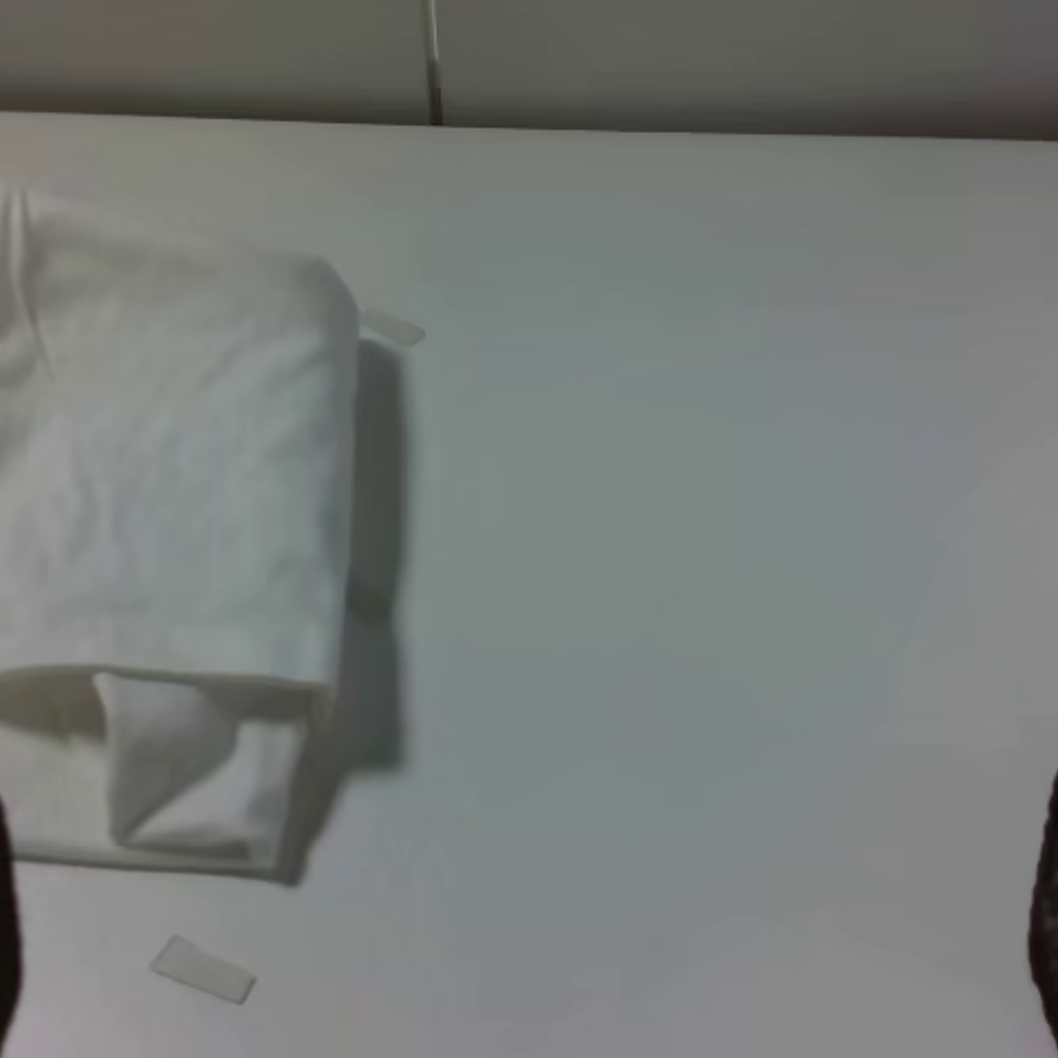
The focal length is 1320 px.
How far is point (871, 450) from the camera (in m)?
0.494
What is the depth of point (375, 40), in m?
0.633
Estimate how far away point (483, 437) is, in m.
0.508
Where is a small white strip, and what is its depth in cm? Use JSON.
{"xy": [181, 959], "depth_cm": 37.4}
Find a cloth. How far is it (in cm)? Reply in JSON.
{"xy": [137, 534], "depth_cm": 44.2}
